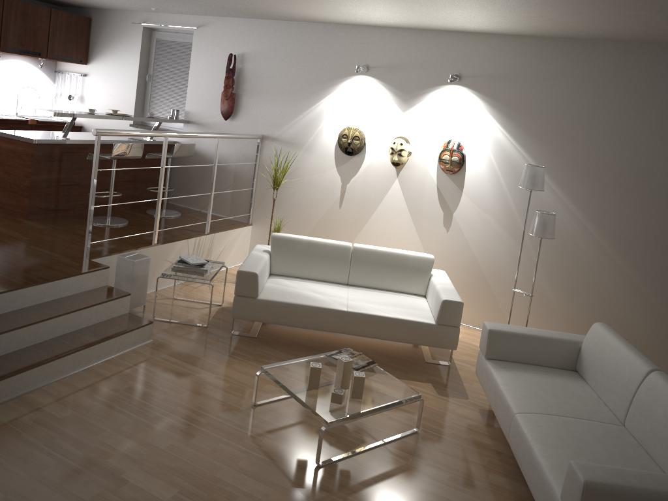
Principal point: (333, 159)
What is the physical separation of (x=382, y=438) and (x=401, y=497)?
20.1 inches

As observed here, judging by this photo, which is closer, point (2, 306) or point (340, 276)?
point (2, 306)

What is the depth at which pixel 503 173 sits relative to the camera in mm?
5349

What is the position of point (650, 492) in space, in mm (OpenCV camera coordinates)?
(1258, 1323, 2269)

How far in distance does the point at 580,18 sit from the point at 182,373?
3.78 m

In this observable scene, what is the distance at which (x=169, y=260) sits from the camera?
546 centimetres

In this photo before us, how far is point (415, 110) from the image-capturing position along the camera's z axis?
572 cm

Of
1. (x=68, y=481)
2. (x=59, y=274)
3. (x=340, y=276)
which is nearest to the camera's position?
(x=68, y=481)

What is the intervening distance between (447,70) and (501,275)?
6.65 ft

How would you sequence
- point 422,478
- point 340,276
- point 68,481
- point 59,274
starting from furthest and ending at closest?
point 340,276 → point 59,274 → point 422,478 → point 68,481

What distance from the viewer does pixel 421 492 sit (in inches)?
117

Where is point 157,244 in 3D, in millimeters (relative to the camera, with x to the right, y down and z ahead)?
(-1630, 793, 5275)

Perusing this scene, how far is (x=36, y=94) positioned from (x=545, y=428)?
7.50 metres

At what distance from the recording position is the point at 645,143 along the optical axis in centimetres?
482

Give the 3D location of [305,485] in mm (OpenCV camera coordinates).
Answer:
(-144, 1657, 2904)

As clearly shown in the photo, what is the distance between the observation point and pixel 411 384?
4156 millimetres

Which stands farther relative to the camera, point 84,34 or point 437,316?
point 84,34

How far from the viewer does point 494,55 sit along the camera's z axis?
537cm

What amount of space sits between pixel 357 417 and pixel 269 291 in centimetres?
159

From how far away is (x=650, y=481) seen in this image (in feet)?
7.63

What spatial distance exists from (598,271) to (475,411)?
190 cm

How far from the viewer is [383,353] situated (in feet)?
15.2

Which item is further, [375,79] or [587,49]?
[375,79]
